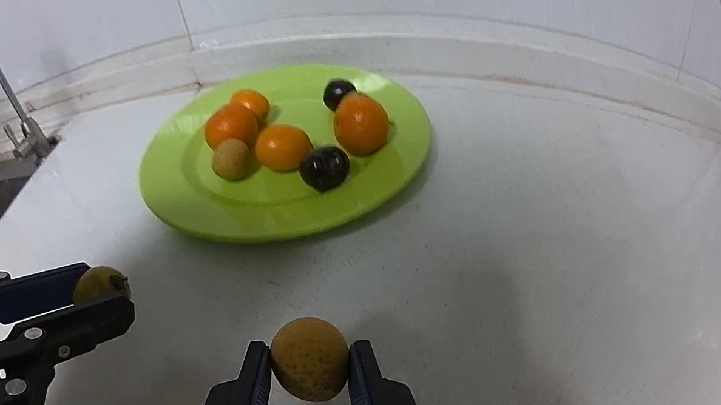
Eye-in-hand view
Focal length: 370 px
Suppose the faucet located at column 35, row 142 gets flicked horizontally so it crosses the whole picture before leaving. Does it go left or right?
right
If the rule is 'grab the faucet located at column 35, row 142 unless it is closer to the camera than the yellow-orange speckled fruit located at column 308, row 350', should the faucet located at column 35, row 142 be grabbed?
yes
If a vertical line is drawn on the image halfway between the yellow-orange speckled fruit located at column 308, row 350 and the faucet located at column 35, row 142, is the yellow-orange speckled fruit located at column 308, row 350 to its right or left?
right
